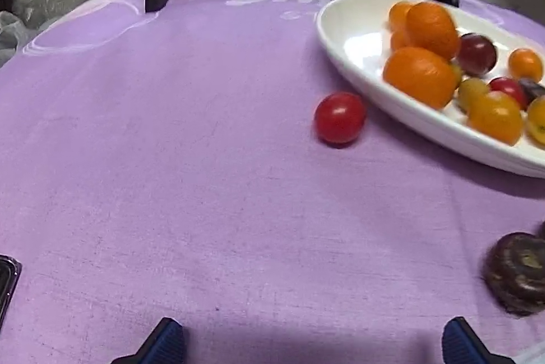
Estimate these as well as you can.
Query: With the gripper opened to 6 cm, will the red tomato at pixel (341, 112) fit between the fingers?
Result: yes
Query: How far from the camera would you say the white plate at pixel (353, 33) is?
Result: 25.7 cm
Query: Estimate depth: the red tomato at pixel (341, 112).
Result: 17.6 cm
